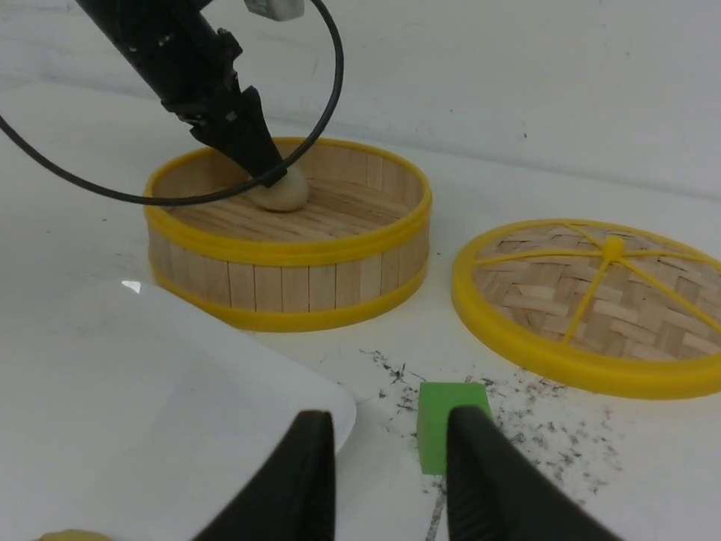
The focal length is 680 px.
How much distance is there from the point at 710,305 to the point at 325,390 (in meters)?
0.27

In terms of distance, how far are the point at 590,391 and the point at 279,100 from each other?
58.8cm

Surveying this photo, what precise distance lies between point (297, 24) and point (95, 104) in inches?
12.19

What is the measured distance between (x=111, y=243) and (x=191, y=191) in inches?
3.15

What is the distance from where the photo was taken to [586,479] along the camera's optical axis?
1.160 ft

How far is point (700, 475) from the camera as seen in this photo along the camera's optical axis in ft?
1.17

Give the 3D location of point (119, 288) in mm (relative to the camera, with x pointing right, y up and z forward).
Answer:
(-167, -12, 474)

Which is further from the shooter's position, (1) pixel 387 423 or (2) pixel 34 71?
(2) pixel 34 71

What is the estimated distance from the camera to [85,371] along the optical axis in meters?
0.42

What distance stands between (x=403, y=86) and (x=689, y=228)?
34.1 cm

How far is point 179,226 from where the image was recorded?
17.97 inches

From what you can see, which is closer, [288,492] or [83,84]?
[288,492]

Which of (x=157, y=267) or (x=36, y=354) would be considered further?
(x=157, y=267)

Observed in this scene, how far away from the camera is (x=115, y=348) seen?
0.44m

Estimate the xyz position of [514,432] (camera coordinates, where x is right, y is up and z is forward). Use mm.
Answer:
(87, -92, 384)

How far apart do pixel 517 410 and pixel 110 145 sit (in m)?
0.58

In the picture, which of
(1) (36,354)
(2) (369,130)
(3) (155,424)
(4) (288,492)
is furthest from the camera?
(2) (369,130)

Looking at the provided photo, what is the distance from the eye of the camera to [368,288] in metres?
0.47

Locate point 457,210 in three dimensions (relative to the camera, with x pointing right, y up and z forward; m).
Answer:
(0.093, 0.058, 0.655)

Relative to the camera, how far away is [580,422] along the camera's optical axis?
1.285 feet

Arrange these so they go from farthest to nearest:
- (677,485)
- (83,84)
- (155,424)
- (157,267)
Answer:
(83,84)
(157,267)
(155,424)
(677,485)

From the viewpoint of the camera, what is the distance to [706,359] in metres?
0.42

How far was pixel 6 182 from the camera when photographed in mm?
681
